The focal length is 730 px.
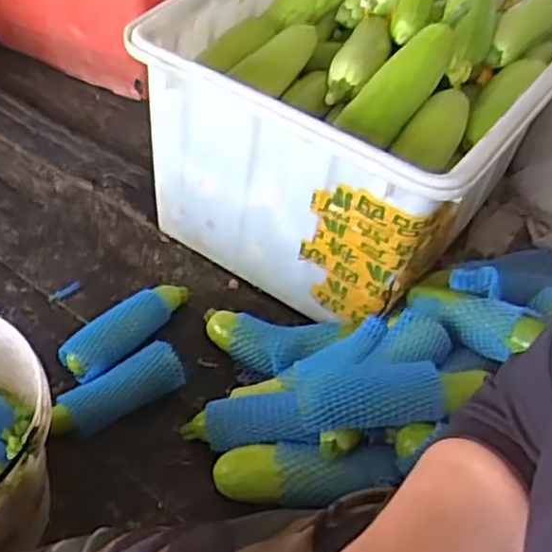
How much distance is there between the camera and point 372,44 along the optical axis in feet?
3.620

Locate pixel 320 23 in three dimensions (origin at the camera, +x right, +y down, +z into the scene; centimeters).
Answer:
(6.7, -39.3, 115.1)

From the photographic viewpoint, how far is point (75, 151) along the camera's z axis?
1.300 m

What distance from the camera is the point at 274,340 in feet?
3.293

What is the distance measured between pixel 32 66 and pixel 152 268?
1.880 ft

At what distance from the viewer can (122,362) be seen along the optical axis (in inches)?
38.17

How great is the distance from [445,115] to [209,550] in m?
0.708

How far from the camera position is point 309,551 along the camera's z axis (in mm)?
450

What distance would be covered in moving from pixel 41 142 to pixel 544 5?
870mm

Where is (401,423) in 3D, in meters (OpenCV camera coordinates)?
(0.141, 0.167, 0.832)

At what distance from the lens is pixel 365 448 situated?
868mm

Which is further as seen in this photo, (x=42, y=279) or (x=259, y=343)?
(x=42, y=279)

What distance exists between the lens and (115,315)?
3.316ft

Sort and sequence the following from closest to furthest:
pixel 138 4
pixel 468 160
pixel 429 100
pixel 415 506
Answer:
pixel 415 506
pixel 468 160
pixel 429 100
pixel 138 4

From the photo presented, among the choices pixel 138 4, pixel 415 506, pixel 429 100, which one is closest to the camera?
pixel 415 506

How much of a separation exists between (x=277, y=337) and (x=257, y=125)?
11.63 inches

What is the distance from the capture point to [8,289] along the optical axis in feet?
3.553

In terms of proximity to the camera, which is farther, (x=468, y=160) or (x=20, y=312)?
(x=20, y=312)

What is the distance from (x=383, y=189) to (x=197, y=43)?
0.384 m

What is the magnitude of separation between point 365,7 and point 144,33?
1.245ft

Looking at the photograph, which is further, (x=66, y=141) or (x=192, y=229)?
(x=66, y=141)

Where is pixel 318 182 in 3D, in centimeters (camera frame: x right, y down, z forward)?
(5.1, -11.4, 90.2)

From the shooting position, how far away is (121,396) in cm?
95.1
